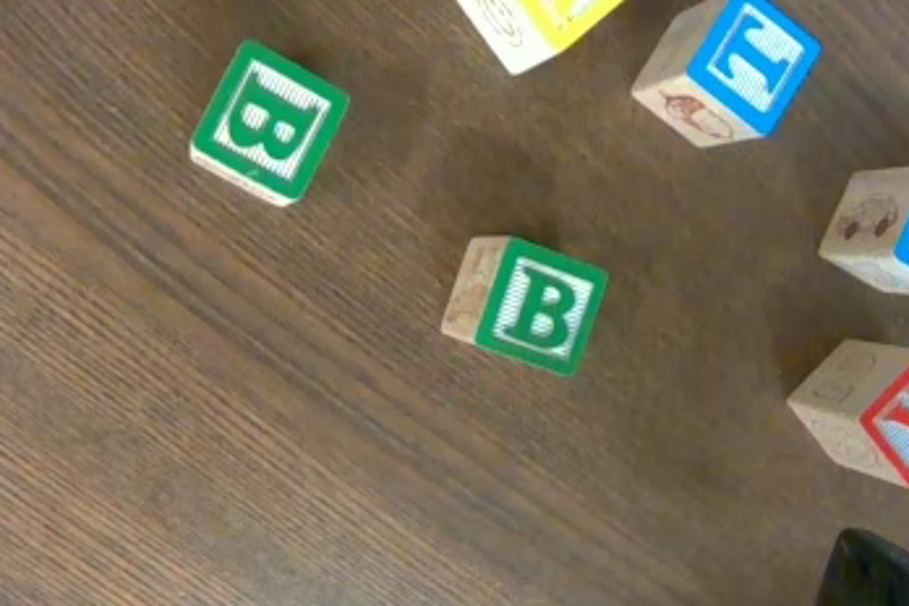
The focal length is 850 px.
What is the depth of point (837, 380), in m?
0.26
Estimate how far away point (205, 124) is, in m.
0.21
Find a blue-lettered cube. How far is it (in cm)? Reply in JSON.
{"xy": [732, 61], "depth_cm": 22.5}
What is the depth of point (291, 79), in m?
0.21
